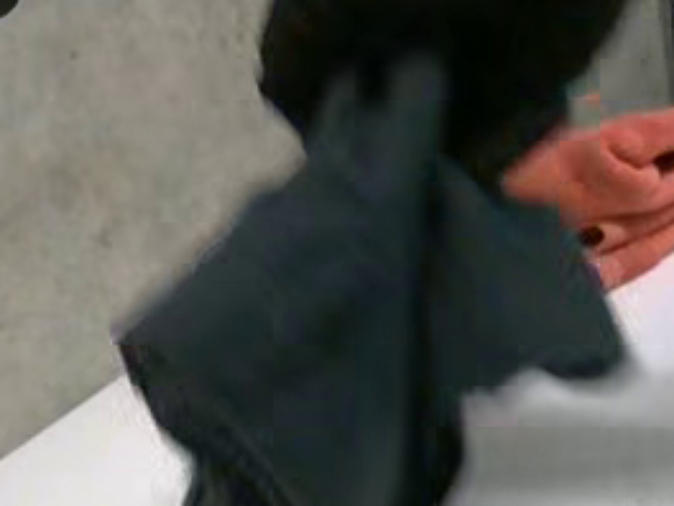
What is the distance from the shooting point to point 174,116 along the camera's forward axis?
0.877 m

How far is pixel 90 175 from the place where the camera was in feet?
2.641

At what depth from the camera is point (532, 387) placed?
0.517 meters

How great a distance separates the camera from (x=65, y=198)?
2.572ft

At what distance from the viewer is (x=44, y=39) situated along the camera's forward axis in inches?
30.87

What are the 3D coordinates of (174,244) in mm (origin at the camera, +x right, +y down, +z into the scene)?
(-141, -7, 863)

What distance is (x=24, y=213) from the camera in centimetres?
75.5

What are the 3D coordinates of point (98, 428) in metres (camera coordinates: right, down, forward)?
(-0.170, 0.124, 0.697)

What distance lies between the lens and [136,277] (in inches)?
32.62

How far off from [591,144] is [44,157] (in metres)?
0.413

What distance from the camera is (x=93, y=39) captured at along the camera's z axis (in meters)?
0.820

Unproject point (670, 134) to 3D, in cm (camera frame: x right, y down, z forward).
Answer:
(19.7, -7.0, 61.2)

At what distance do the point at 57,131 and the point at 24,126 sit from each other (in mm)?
29

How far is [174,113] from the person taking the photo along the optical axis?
0.877 metres
